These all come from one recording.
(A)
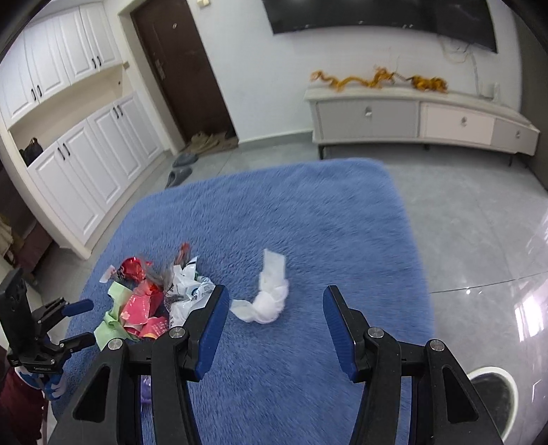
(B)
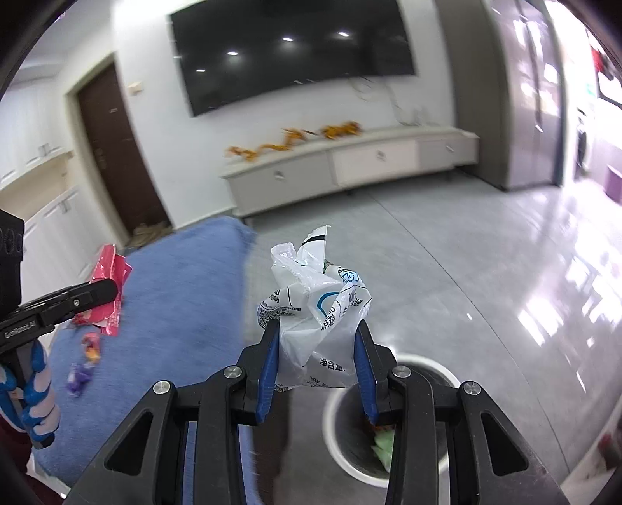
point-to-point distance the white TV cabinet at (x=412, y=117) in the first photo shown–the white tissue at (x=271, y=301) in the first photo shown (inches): 49
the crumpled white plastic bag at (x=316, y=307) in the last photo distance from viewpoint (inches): 4
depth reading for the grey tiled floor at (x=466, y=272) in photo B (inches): 33
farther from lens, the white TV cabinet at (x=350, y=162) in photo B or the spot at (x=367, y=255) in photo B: white TV cabinet at (x=350, y=162) in photo B
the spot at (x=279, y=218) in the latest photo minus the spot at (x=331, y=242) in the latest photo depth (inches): 13
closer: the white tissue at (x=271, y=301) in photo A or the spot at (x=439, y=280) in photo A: white tissue at (x=271, y=301) in photo A
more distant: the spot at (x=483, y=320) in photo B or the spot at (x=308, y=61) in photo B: spot at (x=308, y=61) in photo B
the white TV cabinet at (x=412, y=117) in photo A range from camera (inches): 36
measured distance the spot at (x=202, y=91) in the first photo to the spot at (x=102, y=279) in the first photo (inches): 86
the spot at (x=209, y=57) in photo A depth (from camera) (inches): 45
